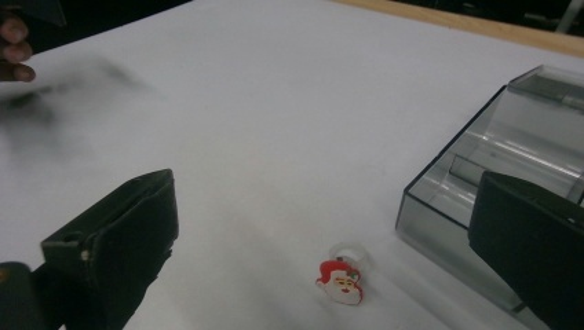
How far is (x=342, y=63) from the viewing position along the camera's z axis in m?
0.317

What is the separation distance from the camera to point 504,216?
76 mm

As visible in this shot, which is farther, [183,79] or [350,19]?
[350,19]

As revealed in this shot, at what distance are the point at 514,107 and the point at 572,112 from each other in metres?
0.029

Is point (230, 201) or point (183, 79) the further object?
point (183, 79)

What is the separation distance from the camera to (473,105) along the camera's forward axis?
25.1 cm

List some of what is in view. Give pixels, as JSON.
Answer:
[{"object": "small Santa-face ring", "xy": [343, 275]}]

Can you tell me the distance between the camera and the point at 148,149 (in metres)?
0.247

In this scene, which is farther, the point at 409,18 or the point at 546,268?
the point at 409,18

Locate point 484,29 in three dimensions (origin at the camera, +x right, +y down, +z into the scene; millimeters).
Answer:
(227, -160, 351)

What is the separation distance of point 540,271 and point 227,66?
1.064ft

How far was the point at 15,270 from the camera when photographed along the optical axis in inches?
1.96

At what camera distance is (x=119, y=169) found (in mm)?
234

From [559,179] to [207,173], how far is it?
0.773ft

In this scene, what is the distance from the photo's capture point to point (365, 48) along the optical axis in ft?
1.106

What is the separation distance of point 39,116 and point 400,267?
0.355 m

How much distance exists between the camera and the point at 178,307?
0.157 meters

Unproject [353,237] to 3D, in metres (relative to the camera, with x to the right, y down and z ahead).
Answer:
(0.036, 0.043, 0.176)
